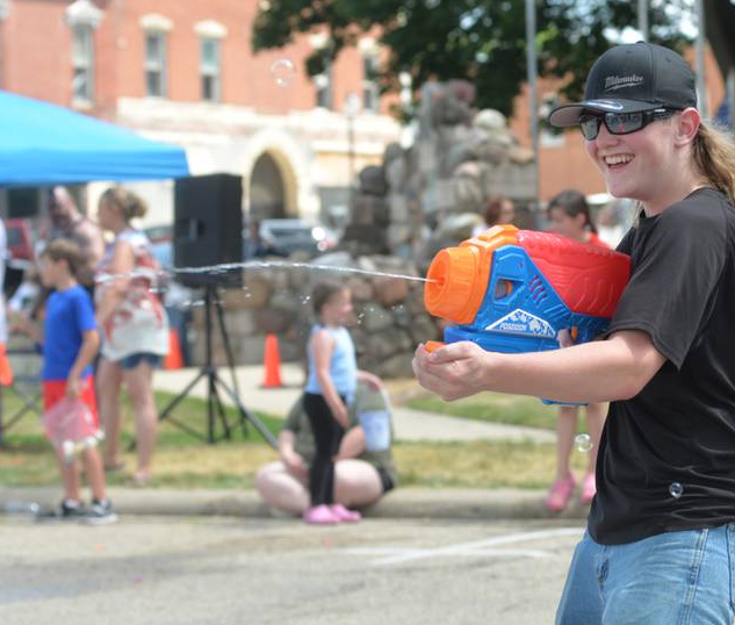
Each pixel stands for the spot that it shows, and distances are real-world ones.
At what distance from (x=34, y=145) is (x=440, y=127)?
36.2 ft

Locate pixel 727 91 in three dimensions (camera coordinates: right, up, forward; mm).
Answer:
(6081, 3737, 23671)

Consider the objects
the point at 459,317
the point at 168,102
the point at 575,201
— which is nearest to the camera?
the point at 459,317

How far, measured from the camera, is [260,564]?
22.3 feet

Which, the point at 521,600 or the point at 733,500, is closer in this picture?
the point at 733,500

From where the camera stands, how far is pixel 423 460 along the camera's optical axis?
9495mm

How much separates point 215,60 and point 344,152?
5444 mm

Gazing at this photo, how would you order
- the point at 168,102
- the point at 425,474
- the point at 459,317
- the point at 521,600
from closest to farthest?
the point at 459,317 → the point at 521,600 → the point at 425,474 → the point at 168,102

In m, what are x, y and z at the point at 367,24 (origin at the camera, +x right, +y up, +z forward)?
(0.00, 5.34, 26.09)

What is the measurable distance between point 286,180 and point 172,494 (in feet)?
125

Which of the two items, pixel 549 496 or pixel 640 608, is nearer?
pixel 640 608

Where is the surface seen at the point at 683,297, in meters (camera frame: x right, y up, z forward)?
(0.55, 0.03, 2.46)

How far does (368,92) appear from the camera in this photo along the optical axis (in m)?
42.2

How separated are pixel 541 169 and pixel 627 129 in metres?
52.9

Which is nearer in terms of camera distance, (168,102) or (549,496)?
(549,496)

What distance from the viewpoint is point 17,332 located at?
17.2 m

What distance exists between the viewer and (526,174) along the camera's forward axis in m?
18.1

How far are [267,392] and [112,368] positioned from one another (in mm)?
4994

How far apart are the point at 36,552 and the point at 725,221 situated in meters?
5.49

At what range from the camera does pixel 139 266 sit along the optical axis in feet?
29.6

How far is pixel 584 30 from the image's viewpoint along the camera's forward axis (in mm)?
26893

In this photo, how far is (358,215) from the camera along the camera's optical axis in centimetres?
2340

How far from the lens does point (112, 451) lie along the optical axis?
967cm
